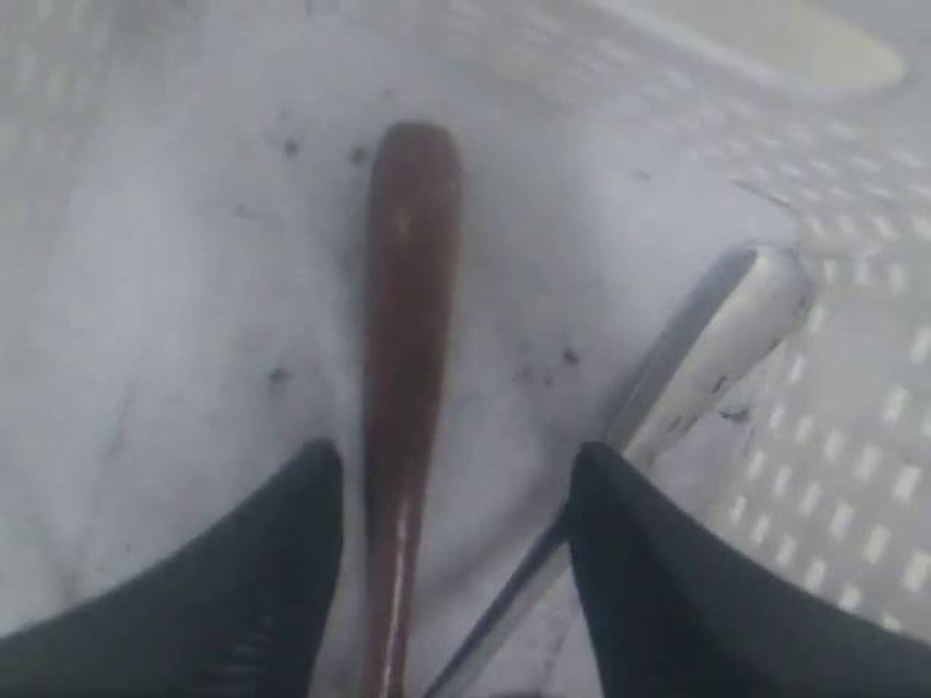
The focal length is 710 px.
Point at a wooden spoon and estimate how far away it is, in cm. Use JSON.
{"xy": [409, 290], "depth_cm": 12.0}
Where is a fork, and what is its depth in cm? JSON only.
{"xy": [698, 348], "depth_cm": 13.2}
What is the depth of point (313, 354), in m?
0.126
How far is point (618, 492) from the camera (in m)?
0.097
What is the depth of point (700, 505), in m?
0.140
